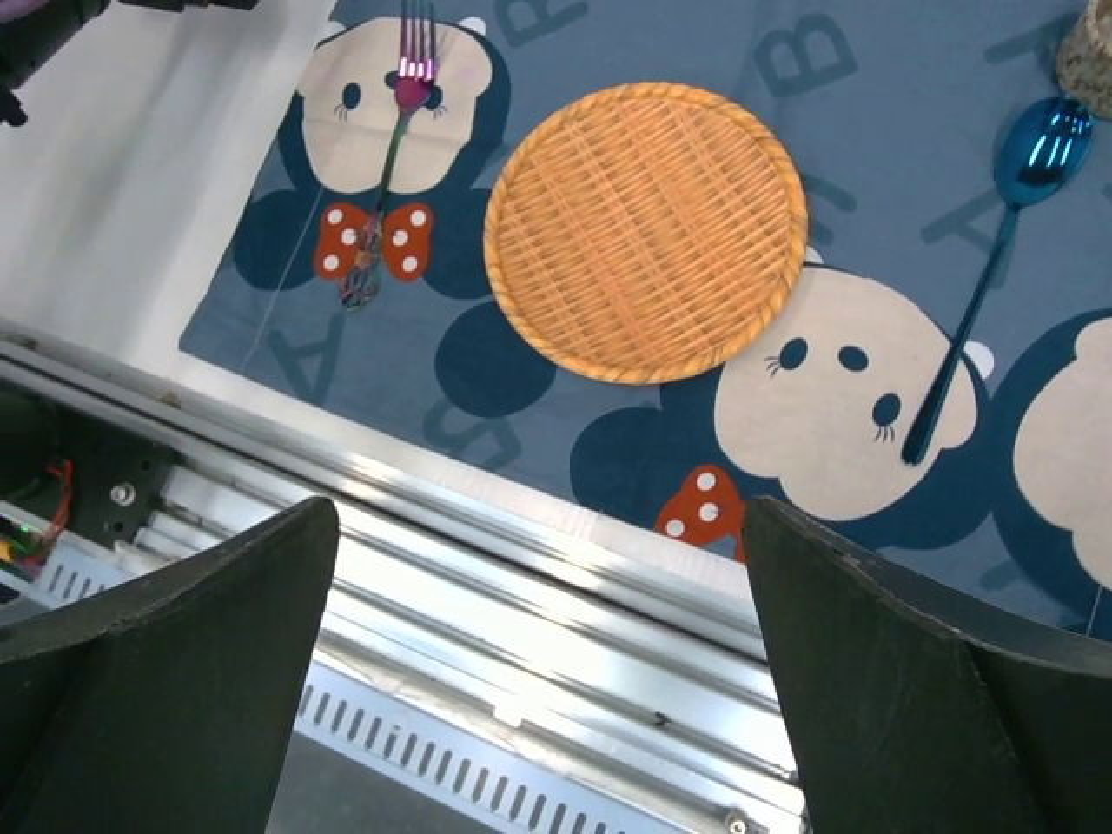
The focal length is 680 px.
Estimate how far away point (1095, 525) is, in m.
0.332
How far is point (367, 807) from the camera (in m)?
0.366
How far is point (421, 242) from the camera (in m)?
0.422
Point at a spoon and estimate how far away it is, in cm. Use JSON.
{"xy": [1045, 148], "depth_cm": 34.7}
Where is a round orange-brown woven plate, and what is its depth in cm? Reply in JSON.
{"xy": [647, 230], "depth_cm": 39.4}
